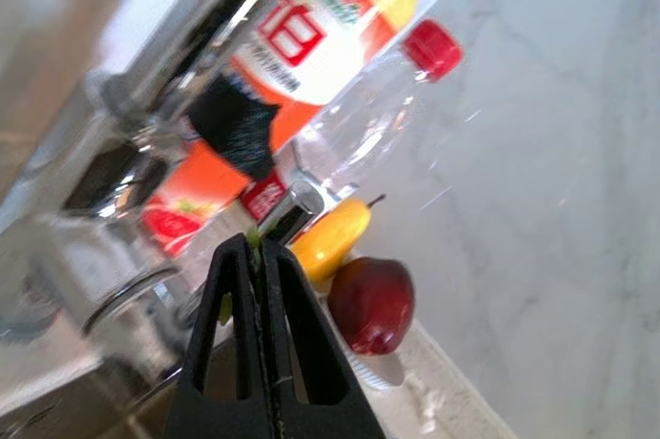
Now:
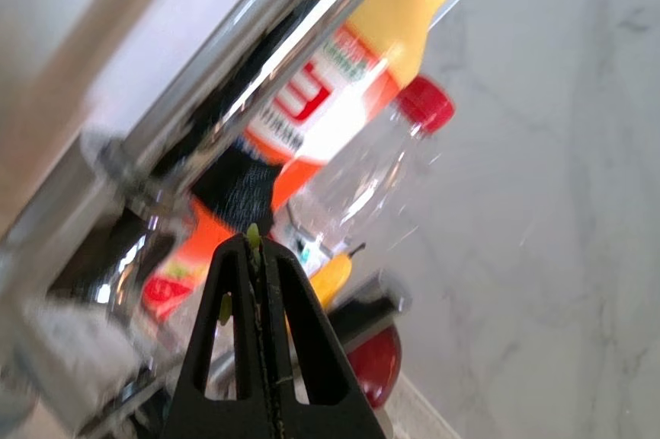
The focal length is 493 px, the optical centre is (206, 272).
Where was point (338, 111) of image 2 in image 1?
[333, 54]
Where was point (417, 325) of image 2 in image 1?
[436, 276]
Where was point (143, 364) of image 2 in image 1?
[138, 273]
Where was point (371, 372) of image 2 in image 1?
[381, 318]
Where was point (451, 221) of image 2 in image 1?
[475, 173]
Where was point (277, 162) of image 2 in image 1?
[275, 104]
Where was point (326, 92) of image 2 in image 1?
[320, 35]
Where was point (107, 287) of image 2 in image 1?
[110, 202]
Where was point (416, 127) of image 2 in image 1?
[422, 72]
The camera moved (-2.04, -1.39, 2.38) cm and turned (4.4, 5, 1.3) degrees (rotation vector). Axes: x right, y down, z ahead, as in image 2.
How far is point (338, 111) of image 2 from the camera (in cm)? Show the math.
In image 1: (333, 54)
Lens distortion: small
Corrected for the turn = (333, 54) rotated by (-4.4, -5, -1.3) degrees = (281, 99)
Shift in x = 281 − 338 = -57 px
Pixels from centre = 281 − 206 = 75 px
Depth = (focal length × move right − pixels from centre × move ahead) ÷ shift = (493 × (-2.04) − 75 × 2.38) ÷ (-57) = (-1005.72 − 178.5) ÷ (-57) = -1184.22 ÷ (-57) = 20.8 cm
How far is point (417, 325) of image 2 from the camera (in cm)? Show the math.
In image 1: (436, 276)
Lens distortion: small
Corrected for the turn = (436, 276) rotated by (-4.4, -5, -1.3) degrees = (387, 309)
Shift in x = 387 − 417 = -30 px
Pixels from centre = 387 − 206 = 181 px
Depth = (focal length × move right − pixels from centre × move ahead) ÷ shift = (493 × (-2.04) − 181 × 2.38) ÷ (-30) = (-1005.72 − 430.78) ÷ (-30) = -1436.5 ÷ (-30) = 47.9 cm
